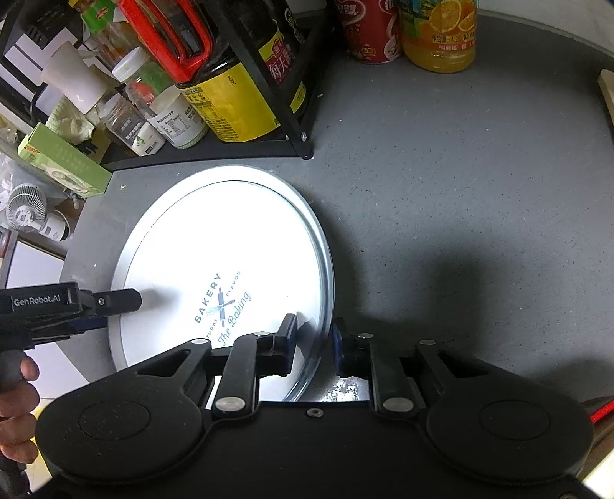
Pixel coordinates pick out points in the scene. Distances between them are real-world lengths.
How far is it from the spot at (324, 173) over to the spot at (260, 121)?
The distance is about 7.0 cm.
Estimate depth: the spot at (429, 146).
About 21.1 cm.
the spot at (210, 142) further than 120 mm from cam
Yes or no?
Yes.
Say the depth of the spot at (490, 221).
The spot at (490, 221) sits about 17.8 cm away.
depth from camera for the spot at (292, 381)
Its depth is about 14.1 cm.
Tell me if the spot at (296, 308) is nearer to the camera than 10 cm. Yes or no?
No.
